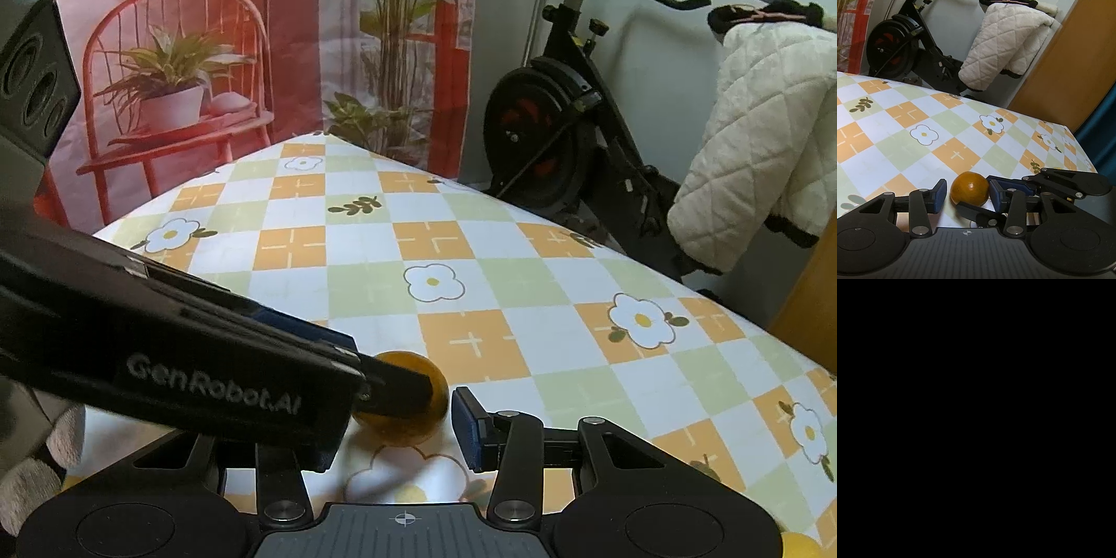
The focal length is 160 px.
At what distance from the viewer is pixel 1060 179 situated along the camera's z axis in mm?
150

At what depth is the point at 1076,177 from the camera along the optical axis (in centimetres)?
14.4

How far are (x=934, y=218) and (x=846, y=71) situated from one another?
2.996 ft

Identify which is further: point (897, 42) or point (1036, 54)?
point (897, 42)

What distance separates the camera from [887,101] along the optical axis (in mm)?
243

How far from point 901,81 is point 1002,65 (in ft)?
2.47

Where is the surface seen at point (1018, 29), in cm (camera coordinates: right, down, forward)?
(18.0, -45.8, 54.0)

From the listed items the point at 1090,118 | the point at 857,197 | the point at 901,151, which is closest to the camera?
the point at 857,197

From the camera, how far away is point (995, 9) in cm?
57.9

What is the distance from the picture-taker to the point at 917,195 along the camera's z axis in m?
0.09

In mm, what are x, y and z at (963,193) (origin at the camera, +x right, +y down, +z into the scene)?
(-12, 53, 151)

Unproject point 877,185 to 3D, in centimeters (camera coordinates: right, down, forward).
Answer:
(-10.7, 5.0, 14.5)

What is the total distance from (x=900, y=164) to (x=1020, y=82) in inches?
27.97

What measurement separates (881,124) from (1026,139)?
29.4cm

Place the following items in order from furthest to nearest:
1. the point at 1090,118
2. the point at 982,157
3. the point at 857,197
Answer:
1. the point at 1090,118
2. the point at 982,157
3. the point at 857,197

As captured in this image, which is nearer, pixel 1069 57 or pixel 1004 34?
pixel 1069 57

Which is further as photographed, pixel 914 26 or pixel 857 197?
pixel 914 26

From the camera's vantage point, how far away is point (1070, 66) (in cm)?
47.5

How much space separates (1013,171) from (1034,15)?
0.69 m

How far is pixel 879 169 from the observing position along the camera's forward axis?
158 mm

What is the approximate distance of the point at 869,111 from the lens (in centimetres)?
20.9

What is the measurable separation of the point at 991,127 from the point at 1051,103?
397 millimetres

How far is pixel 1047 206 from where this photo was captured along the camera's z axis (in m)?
0.07
